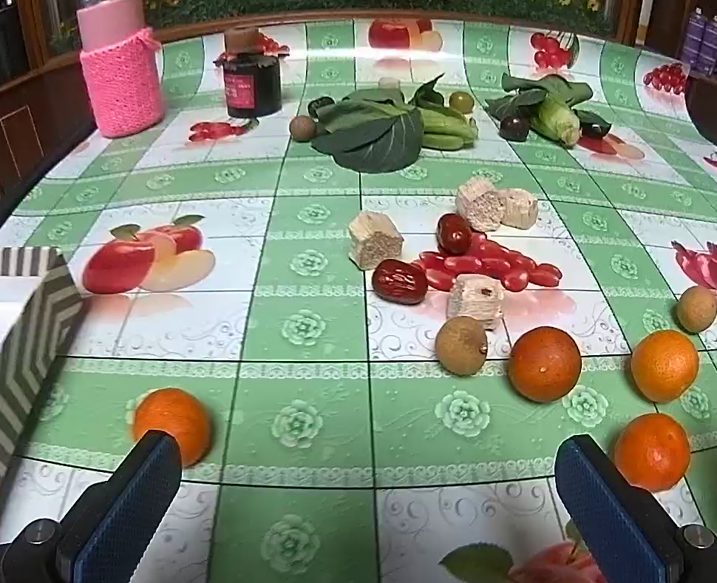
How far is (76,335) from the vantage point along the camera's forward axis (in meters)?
0.211

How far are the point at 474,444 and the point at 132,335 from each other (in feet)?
0.559

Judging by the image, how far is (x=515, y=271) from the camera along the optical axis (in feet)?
0.811

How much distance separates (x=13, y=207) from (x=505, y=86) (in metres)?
0.486

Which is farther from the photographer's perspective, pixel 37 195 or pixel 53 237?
pixel 37 195

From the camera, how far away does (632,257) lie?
0.262m

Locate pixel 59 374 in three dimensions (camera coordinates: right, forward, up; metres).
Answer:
(-0.151, 0.191, -0.040)

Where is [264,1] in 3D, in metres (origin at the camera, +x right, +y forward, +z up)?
(-0.261, 1.064, 0.809)

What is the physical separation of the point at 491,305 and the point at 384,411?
6.8 cm

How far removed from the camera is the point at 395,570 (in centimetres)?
13.1

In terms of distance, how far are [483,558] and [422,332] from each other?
109mm

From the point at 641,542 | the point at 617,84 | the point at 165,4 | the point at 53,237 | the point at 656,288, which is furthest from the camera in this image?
the point at 165,4

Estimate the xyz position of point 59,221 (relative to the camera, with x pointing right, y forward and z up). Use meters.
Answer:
(-0.232, 0.297, 0.057)

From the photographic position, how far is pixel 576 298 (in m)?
0.232

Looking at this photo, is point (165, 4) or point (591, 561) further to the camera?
point (165, 4)

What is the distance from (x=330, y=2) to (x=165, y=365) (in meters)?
1.228

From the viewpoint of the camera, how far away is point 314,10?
1.095m

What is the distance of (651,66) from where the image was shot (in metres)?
0.489

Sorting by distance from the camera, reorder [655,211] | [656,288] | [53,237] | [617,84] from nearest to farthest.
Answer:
[656,288] < [53,237] < [655,211] < [617,84]

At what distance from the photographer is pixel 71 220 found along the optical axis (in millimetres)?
298

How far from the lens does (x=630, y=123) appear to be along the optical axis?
0.469 m

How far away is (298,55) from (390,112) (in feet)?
0.801
